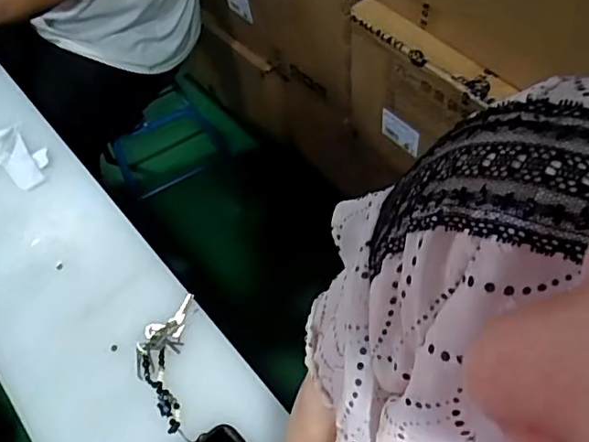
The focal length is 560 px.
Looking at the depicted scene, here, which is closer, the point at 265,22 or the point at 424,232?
the point at 424,232

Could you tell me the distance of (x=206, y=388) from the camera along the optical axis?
647 millimetres

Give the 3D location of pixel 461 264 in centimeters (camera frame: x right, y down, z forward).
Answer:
(5.8, 1.5, 19.2)

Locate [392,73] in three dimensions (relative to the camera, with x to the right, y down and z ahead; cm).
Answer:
(16.6, -24.7, 94.6)

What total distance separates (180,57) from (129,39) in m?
0.165

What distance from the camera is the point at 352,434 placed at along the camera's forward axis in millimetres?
255

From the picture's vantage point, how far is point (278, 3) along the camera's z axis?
1.163m

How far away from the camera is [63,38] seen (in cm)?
117.9

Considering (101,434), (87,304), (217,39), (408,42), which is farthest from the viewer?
(217,39)

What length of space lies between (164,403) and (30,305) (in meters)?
0.237

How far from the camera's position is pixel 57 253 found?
779mm

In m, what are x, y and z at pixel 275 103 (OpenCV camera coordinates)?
(-0.048, -0.306, 1.480)

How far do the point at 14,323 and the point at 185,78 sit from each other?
136.7 centimetres

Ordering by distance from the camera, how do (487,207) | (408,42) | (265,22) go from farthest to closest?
(265,22) → (408,42) → (487,207)

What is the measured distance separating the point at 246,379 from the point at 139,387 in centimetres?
12.5

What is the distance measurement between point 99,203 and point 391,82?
1.683 ft

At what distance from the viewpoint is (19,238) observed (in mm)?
805

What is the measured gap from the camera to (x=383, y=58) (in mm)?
940

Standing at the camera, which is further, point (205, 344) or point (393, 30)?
point (393, 30)

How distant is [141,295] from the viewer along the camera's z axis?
2.374 feet

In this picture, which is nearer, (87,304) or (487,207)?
(487,207)

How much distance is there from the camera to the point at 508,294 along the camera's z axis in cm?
18.2

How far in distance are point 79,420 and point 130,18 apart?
2.681 feet
